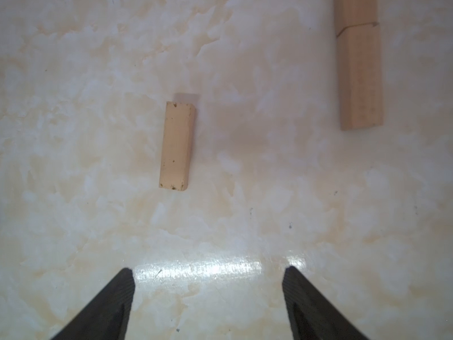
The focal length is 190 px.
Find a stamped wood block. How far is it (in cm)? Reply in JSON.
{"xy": [356, 12], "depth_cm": 15.2}
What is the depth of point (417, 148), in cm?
16.3
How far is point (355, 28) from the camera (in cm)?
15.2
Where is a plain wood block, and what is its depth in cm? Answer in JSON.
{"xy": [179, 113], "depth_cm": 17.5}
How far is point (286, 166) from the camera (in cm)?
17.9
